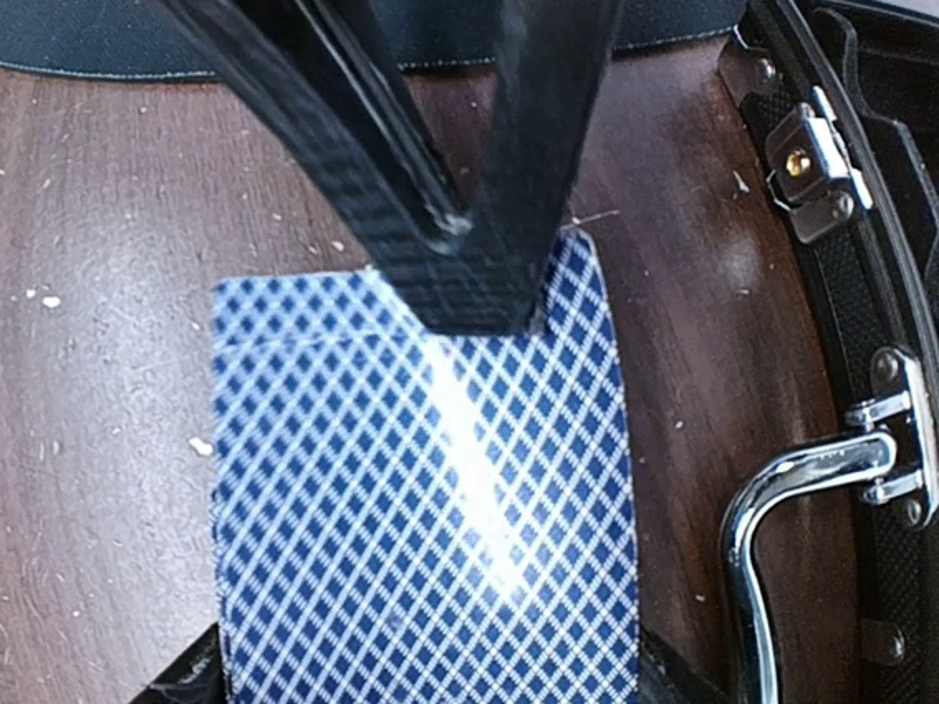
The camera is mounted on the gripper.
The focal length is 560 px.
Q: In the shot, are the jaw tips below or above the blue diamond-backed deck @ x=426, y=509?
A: below
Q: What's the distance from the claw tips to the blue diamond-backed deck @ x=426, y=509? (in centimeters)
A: about 3.6 cm
